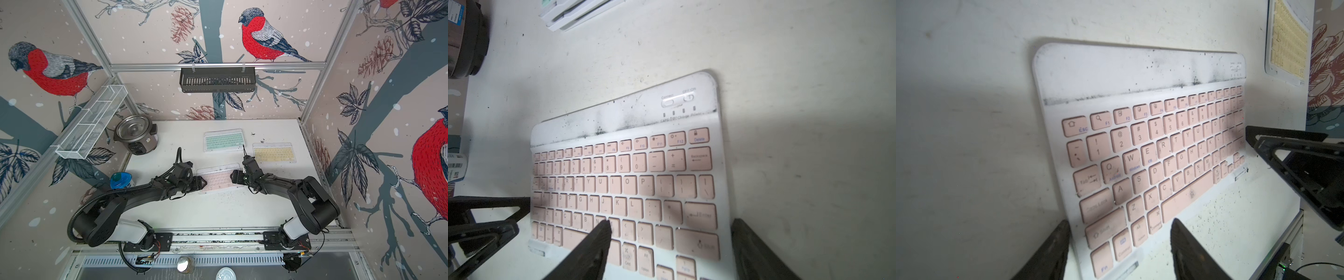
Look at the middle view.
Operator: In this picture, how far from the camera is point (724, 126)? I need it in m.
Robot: Around 0.104 m.
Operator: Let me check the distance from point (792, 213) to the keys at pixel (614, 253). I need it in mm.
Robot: Around 131 mm.
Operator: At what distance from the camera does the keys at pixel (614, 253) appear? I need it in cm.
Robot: Around 13.0 cm.
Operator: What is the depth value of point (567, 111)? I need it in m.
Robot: Around 0.185 m.
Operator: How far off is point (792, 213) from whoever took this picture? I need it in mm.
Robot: Around 85 mm.
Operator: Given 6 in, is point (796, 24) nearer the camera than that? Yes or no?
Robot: Yes.
